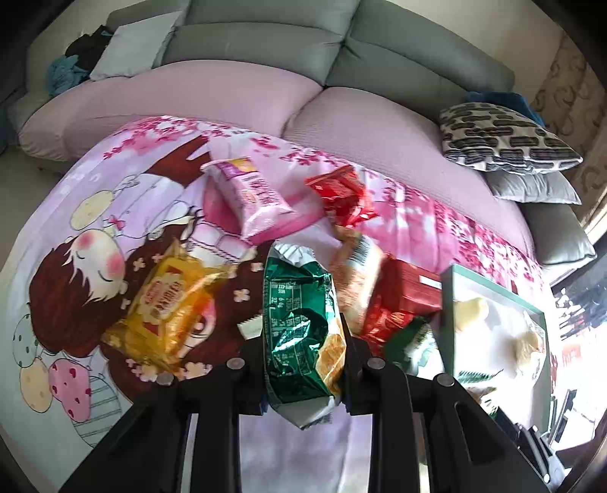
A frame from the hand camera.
From this vantage point, how far off is the point at (186, 321)?
Answer: 15.5 cm
Give a pixel on a yellow bread packet, and its distance along the optical axis in centimeters. Not visible? Then just say 'unknown'.
Answer: (166, 307), 13.3 cm
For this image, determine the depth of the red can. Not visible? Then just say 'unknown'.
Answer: unknown
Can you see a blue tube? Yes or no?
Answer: no
Locate a shiny green snack packet and estimate the distance from the camera (centimeters). Not visible? Then just say 'unknown'.
Answer: (299, 325), 7.7 cm
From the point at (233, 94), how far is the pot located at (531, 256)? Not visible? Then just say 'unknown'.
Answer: unknown
Any pink packet in view? Yes or no?
Answer: yes
